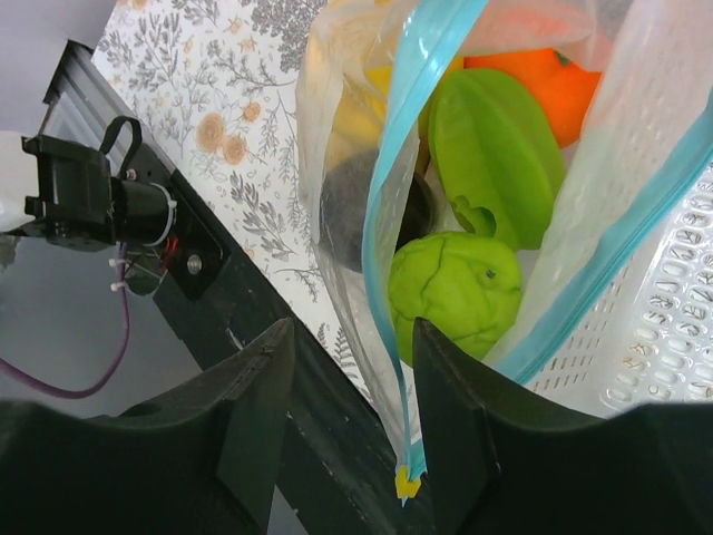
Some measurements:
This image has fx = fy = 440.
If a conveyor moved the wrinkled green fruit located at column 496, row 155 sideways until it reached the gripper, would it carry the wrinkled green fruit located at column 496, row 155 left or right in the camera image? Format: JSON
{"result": "left"}
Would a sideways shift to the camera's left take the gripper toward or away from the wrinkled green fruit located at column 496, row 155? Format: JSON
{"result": "away from"}
